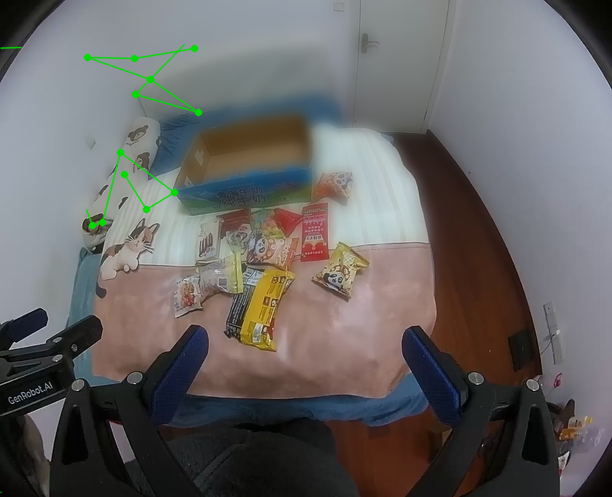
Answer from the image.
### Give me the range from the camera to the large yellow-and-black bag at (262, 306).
43.0 cm

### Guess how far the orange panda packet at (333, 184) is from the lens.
49.4 cm

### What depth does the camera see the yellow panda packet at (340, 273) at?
43.1 cm

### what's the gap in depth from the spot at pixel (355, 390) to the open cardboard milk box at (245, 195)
11.9 cm

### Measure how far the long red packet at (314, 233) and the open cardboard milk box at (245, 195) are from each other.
18.5 cm

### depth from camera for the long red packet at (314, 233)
49.1 cm

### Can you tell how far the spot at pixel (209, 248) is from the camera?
49.7 cm

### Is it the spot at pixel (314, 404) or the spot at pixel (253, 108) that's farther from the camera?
the spot at pixel (253, 108)

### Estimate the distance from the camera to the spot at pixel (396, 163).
54.8 cm

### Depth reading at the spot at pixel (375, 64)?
128.4 cm

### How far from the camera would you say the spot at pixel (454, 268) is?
123.9 cm

